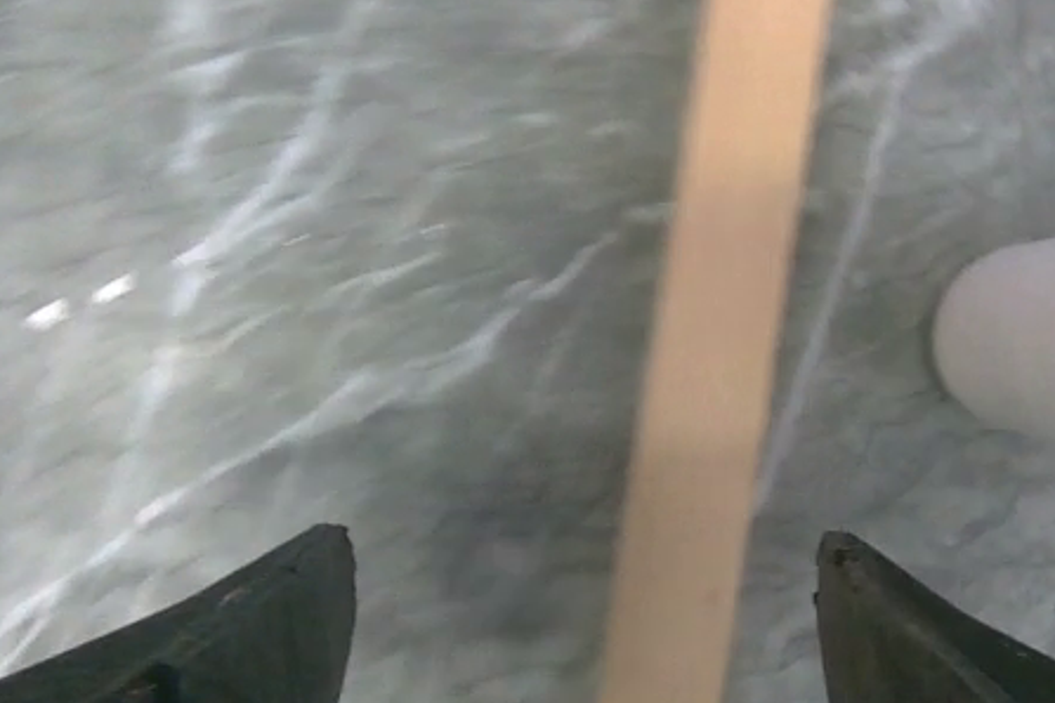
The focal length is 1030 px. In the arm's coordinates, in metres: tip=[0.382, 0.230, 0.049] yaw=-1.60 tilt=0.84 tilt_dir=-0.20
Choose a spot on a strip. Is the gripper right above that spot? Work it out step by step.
Strip: at (709, 371)
Where the gripper would land: (550, 517)
Error right in the picture ≈ 0.029 m
Error up in the picture ≈ 0.026 m
Picture right, in the arm's axes = (cos(yaw), sin(yaw)) = (cos(-1.60), sin(-1.60)) = (-0.029, -1.000)
Picture up, in the arm's axes = (-sin(yaw), cos(yaw)) = (1.000, -0.029)
Move = error right × picture right + error up × picture up = 0.029 × (-0.029, -1.000) + 0.026 × (1.000, -0.029) = (0.025, -0.030) m
New position = tip + move = (0.382, 0.230) + (0.025, -0.030) = (0.407, 0.200) m
Length of the move = √(0.025² + (-0.030)²) = 0.039 m
Lined up (within 0.02 m)? 0.039 ≥ 0.02, so no
